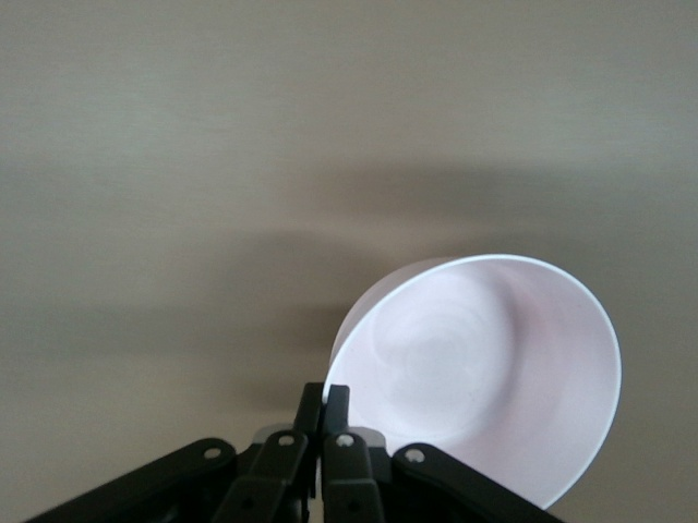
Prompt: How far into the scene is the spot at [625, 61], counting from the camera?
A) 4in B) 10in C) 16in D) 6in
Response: B

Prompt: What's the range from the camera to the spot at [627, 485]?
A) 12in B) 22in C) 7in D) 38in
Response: A

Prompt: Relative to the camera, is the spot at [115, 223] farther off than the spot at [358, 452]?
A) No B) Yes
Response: B

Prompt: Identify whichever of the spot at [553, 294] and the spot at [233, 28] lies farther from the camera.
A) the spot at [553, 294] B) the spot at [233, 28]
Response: B

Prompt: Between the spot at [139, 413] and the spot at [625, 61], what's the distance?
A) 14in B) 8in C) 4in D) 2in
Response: A

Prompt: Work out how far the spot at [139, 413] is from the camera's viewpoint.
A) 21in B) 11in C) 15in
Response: B

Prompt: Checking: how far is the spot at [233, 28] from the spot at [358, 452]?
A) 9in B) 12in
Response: A

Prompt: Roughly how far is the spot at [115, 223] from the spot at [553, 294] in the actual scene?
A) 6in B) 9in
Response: B

